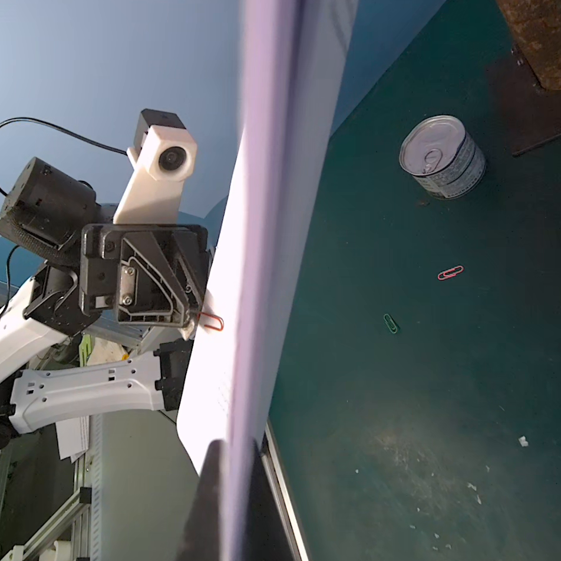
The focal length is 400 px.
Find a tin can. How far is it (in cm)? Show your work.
Position in the image: (441, 155)
Edge pixels: (414, 128), (473, 186)
Span in pixels = sqrt((473 - 414)**2 + (186 - 128)**2) = 83 px
True span ~ 9.6 cm
Depth = focal length * true span / span in pixels = 400 * 9.6 / 83 = 46.3 cm
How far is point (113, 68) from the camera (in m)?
0.631
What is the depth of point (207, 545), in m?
0.065
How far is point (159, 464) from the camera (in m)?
0.741
